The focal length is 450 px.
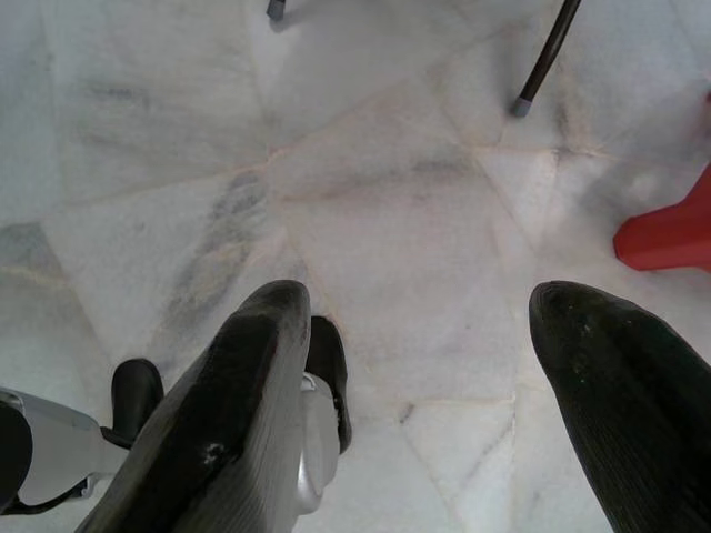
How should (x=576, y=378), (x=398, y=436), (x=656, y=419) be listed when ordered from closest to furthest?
1. (x=656, y=419)
2. (x=576, y=378)
3. (x=398, y=436)

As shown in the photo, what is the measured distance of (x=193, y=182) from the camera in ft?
2.237

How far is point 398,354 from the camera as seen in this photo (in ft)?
2.156

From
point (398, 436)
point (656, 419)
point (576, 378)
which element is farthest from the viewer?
point (398, 436)

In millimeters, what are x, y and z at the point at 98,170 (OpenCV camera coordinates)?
(-397, -143, 686)

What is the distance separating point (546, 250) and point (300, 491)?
0.521 m

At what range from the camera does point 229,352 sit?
0.217ft

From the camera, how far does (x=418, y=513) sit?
0.637 meters

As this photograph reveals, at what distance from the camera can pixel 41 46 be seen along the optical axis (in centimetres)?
71.2

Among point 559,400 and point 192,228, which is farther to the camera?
point 192,228

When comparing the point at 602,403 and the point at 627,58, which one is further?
the point at 627,58

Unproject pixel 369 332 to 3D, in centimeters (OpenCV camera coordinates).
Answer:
(2.0, 10.2, 66.1)

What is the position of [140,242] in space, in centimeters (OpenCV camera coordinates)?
(-32.5, -3.1, 67.4)

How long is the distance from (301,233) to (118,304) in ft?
0.962

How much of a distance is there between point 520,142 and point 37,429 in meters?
0.675

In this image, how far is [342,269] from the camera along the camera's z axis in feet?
2.194

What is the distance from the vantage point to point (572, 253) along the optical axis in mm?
671

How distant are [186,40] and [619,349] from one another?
797mm

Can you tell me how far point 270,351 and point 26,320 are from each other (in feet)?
2.531

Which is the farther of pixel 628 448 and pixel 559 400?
pixel 559 400

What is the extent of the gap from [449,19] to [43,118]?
0.653 meters

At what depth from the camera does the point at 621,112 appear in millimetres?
688

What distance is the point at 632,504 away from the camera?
6.7cm
